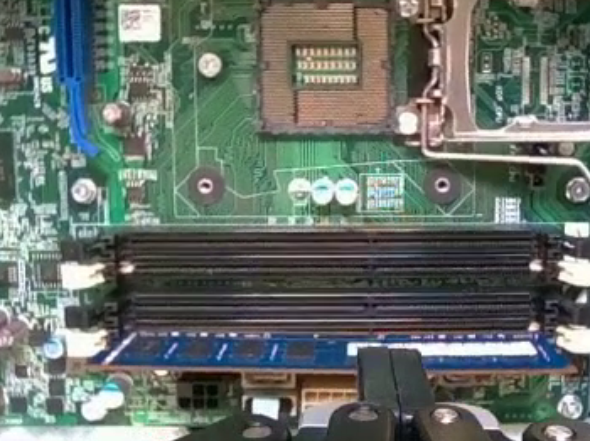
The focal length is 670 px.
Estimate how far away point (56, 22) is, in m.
0.20
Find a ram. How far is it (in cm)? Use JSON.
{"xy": [225, 350], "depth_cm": 19.8}
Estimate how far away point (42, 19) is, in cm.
20.7
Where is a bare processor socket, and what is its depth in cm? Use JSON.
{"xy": [326, 63], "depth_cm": 20.7}
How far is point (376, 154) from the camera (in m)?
0.21
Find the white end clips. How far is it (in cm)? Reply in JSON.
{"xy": [85, 344], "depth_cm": 20.0}
